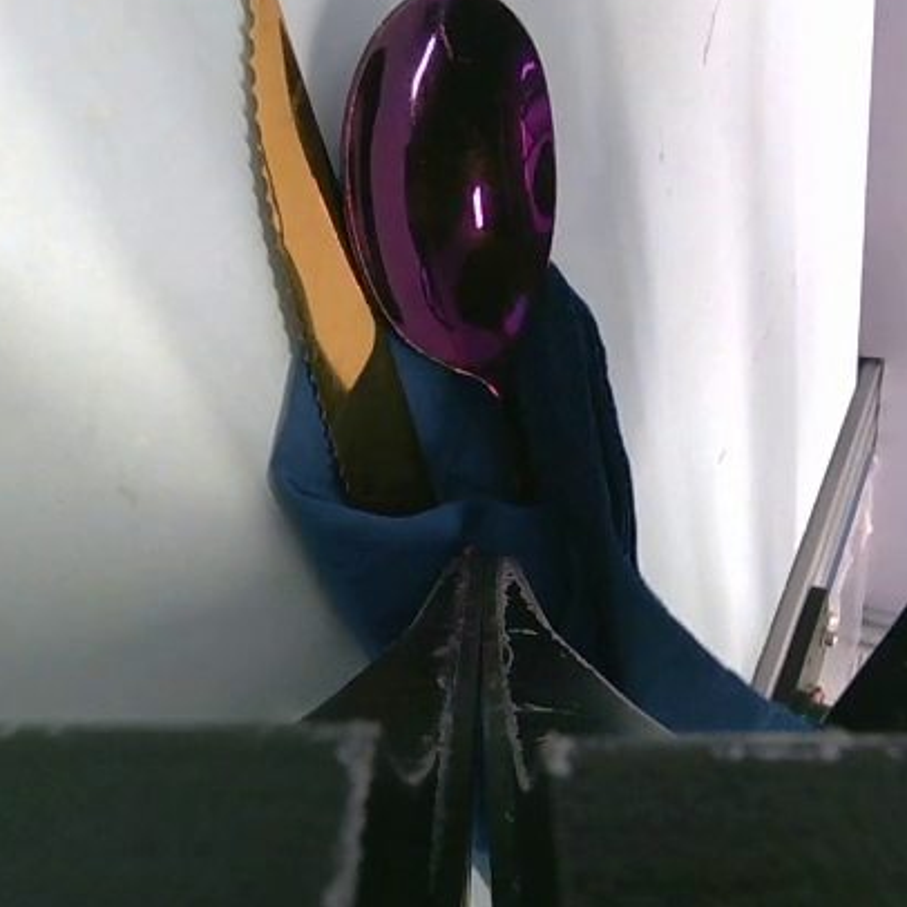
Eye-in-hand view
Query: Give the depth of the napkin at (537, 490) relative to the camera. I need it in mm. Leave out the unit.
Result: 163
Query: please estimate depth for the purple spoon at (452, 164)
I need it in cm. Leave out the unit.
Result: 12.3
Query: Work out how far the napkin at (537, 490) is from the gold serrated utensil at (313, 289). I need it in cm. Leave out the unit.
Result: 6.4
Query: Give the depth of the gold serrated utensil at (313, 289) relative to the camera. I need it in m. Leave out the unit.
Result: 0.114
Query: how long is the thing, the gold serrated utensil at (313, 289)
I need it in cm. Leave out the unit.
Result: 6.8
